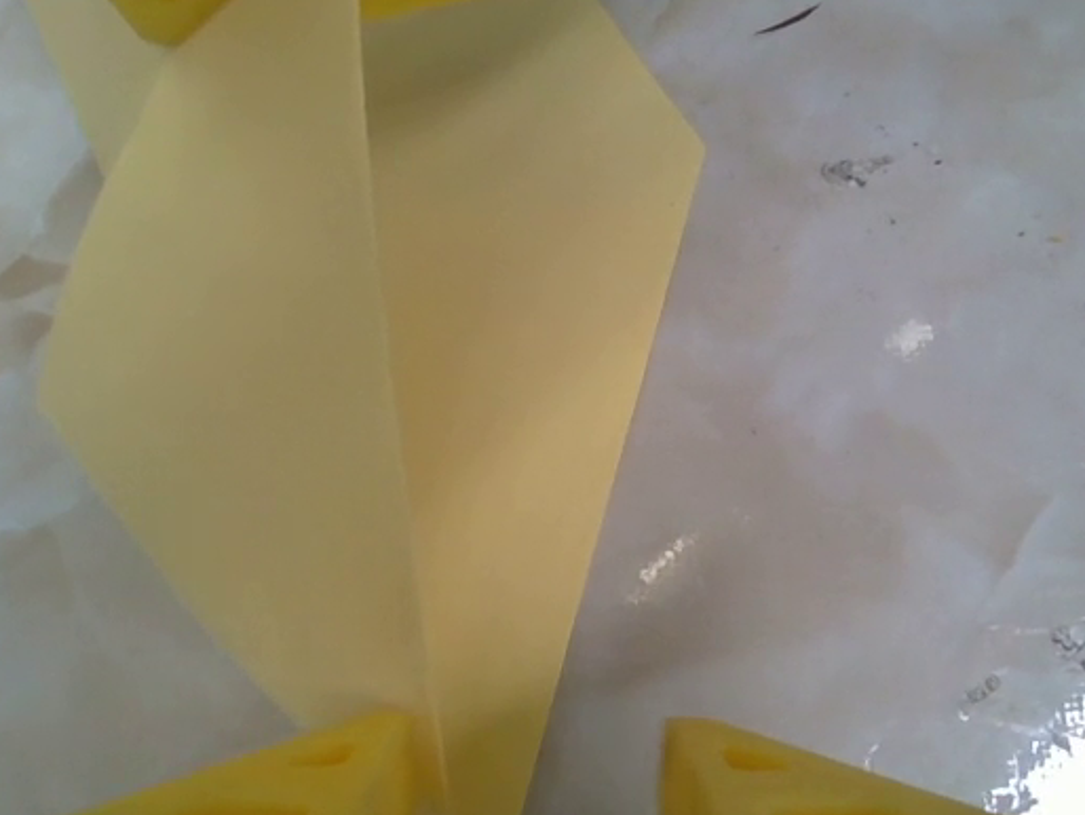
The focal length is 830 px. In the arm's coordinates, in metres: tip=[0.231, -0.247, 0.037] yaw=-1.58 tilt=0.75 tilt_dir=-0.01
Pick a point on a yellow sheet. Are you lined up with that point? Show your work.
Yellow sheet: pixel (484, 91)
Spot straight below the gripper: (538, 745)
Gap right in the picture ≈ -0.010 m
Gap up in the picture ≈ 0.110 m
Picture right, in the arm's axes = (cos(yaw), sin(yaw)) = (cos(-1.58), sin(-1.58)) = (-0.009, -1.000)
Picture up, in the arm's axes = (-sin(yaw), cos(yaw)) = (1.000, -0.009)
Move = gap right × picture right + gap up × picture up = -0.010 × (-0.009, -1.000) + 0.110 × (1.000, -0.009) = (0.110, 0.009) m
Target = tip + move = (0.231, -0.247) + (0.110, 0.009) = (0.341, -0.238) m
Length of the move = √(0.110² + 0.009²) = 0.110 m
Lined up (within 0.02 m)? 0.110 ≥ 0.02, so no
